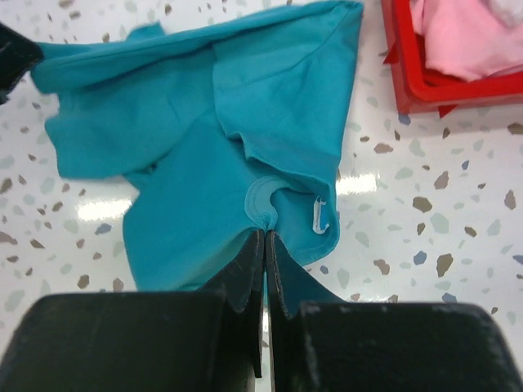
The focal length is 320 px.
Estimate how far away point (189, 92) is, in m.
0.358
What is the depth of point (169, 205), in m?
0.298
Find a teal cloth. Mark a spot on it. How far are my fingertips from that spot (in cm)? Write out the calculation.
Where the fingertips would meet: pixel (265, 239), depth ≈ 14.9 cm
Teal cloth: pixel (221, 118), depth ≈ 33.8 cm
Ahead = object depth - fingertip depth = 33.8 - 14.9 = 18.9 cm
Right of the fingertips ≈ -4.8 cm
Down from the fingertips ≈ -10.5 cm
Total distance = √(ahead² + right² + down²) = √(18.9² + (-4.8)² + (-10.5)²) = 22.1 cm
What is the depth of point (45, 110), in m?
0.375
